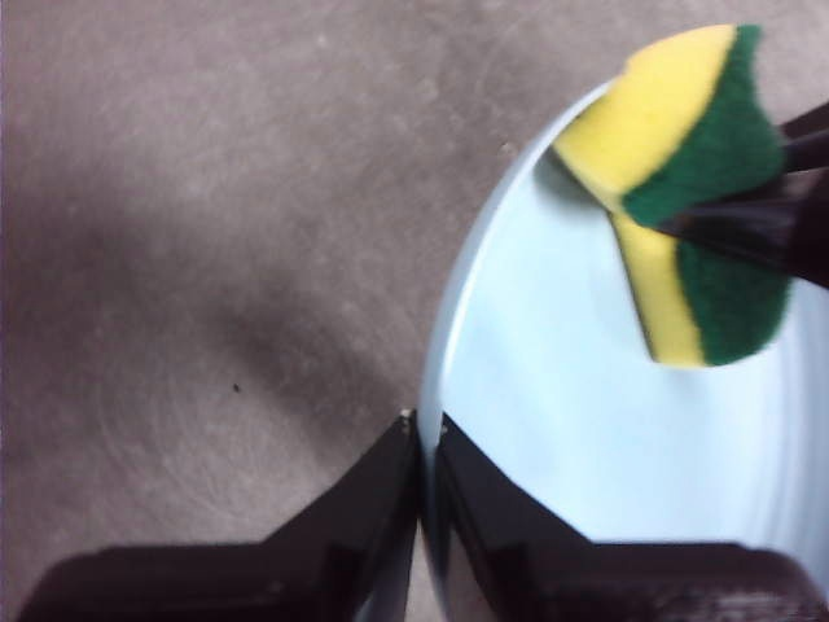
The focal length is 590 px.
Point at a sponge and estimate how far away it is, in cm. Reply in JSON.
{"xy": [678, 135], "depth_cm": 15.4}
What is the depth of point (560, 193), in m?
0.16
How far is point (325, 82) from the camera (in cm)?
35.8
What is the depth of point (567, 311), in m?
0.17
